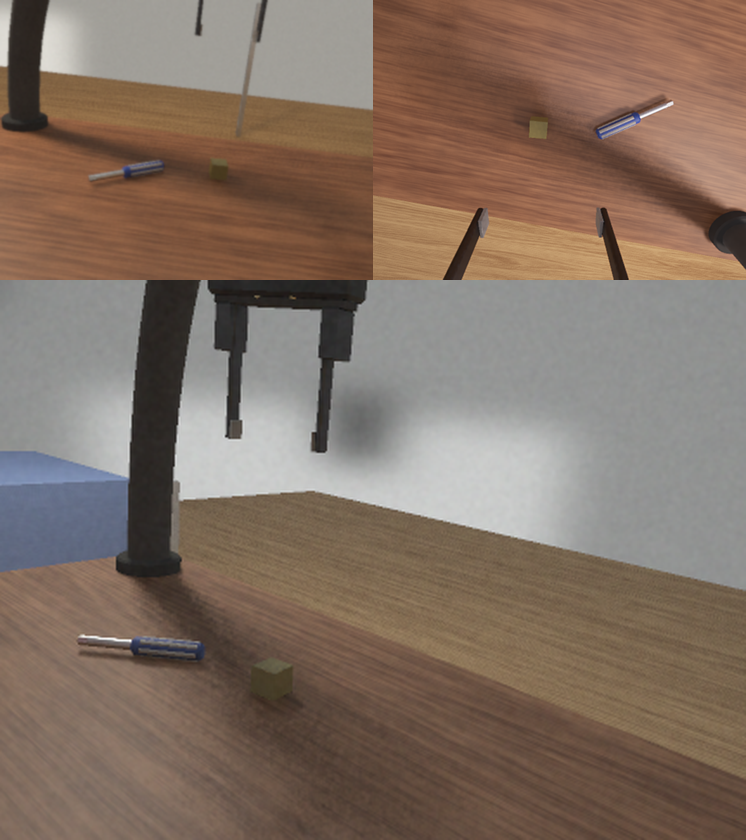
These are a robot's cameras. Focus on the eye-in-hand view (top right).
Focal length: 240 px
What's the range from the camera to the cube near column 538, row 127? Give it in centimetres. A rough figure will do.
37 centimetres
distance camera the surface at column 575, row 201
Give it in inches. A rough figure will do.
18 inches
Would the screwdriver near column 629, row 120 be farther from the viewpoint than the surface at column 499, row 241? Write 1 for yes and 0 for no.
0
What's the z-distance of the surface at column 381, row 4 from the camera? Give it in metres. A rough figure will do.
0.33 metres
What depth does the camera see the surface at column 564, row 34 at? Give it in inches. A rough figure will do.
14 inches
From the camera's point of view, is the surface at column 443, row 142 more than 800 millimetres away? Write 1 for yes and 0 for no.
0
